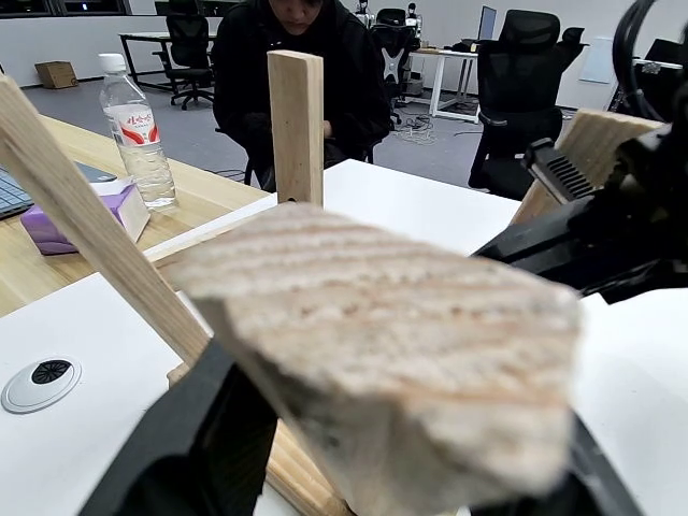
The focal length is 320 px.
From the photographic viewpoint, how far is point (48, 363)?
11.72 inches

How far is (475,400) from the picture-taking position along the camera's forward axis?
0.151 feet

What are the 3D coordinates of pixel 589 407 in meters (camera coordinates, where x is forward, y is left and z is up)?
(0.292, -0.211, -0.112)

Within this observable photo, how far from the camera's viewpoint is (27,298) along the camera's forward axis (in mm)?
384

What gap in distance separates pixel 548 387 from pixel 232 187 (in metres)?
0.690

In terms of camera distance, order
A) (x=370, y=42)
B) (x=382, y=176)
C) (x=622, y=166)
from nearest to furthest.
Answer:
(x=622, y=166) → (x=382, y=176) → (x=370, y=42)

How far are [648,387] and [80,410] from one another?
512mm

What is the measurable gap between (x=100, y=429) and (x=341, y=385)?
30.5cm

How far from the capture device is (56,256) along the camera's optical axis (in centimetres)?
44.8

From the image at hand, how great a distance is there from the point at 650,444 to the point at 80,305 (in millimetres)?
566

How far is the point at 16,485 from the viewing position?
0.723ft

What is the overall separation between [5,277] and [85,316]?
0.583 ft

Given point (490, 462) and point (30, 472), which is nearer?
point (490, 462)

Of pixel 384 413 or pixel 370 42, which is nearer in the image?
pixel 384 413

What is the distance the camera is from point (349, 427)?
5.5cm

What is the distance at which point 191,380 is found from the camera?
62 mm

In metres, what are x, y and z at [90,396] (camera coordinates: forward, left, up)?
(0.277, 0.224, -0.097)

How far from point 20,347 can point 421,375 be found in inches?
16.80

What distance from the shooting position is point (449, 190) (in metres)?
0.660

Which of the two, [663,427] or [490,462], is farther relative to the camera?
[663,427]

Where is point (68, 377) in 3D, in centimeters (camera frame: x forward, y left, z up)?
(28.8, 25.4, -8.4)

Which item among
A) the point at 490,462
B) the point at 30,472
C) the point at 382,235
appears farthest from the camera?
the point at 30,472

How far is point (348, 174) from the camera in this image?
27.50 inches
